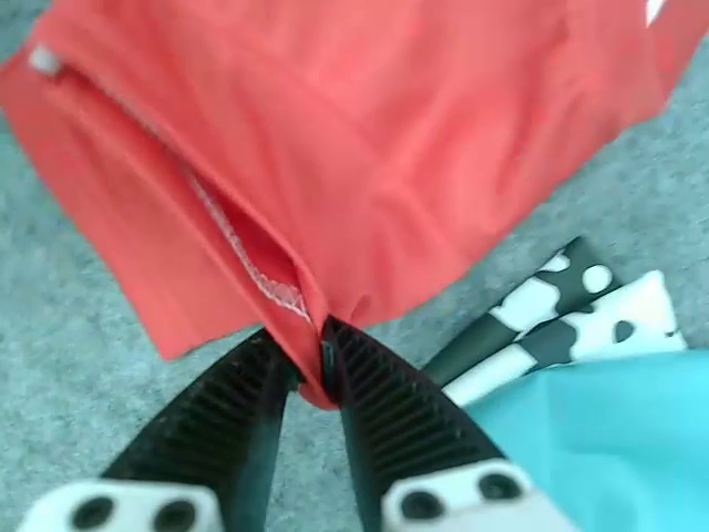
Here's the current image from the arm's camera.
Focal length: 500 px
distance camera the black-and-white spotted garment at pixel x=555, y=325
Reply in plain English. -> The distance between the lens and the black-and-white spotted garment at pixel x=555, y=325 is 0.193 meters.
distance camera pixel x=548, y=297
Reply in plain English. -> The distance between the lens and pixel x=548, y=297 is 0.196 meters.
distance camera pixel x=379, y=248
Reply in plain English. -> The distance between the lens and pixel x=379, y=248 is 0.177 meters.
